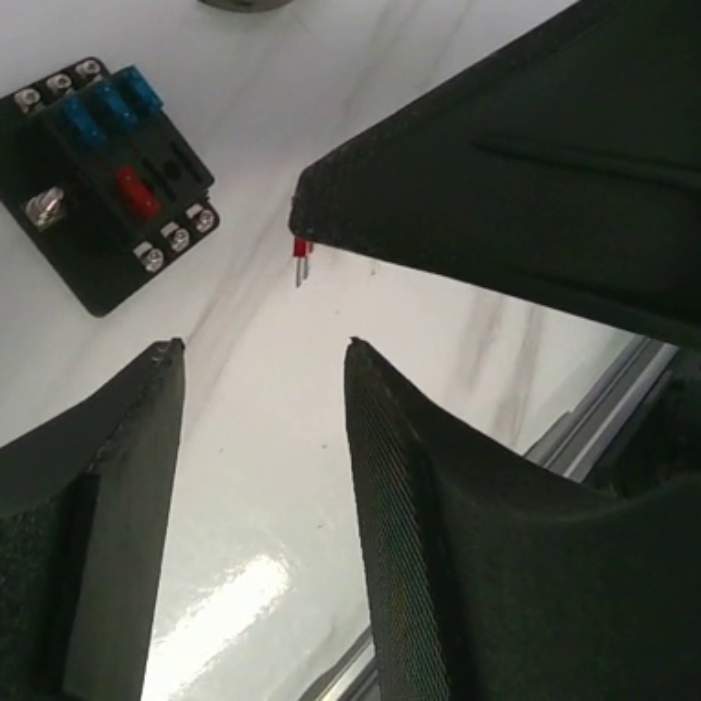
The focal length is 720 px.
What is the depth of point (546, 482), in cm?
7.6
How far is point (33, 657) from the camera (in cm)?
6.8
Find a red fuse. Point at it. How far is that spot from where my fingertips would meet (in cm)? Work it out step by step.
Where the fingertips would meet: at (233, 351), depth ~ 15.0 cm
Red fuse: at (143, 205), depth ~ 25.0 cm
Ahead = object depth - fingertip depth = 25.0 - 15.0 = 10.0 cm
Right of the fingertips ~ -3.5 cm
Down from the fingertips ~ -3.8 cm
Straight-line distance = sqrt(ahead**2 + right**2 + down**2) = sqrt(10.0**2 + (-3.5)**2 + (-3.8)**2) = 11.3 cm
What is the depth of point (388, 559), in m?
0.09
